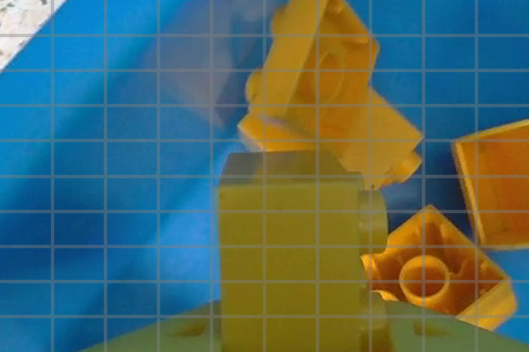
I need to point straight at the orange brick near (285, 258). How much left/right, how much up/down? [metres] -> left: 0.003, then up: 0.023
